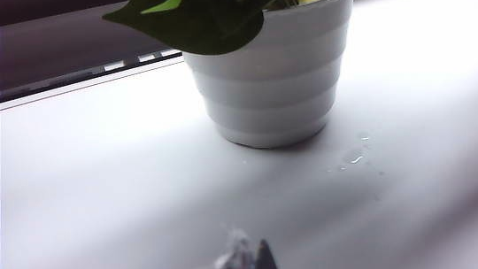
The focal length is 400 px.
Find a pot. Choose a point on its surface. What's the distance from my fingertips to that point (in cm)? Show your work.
Where the fingertips would meet: at (251, 255), depth ≈ 9.5 cm
Pot: at (275, 85), depth ≈ 30.1 cm
Forward = object depth - fingertip depth = 30.1 - 9.5 = 20.6 cm
Right of the fingertips ≈ -0.2 cm
Down from the fingertips ≈ -4.5 cm
Distance = √(forward² + right² + down²) = √(20.6² + (-0.2)² + (-4.5)²) = 21.1 cm
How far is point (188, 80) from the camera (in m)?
0.462
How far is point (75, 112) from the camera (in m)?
0.415
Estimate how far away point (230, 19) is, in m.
0.185
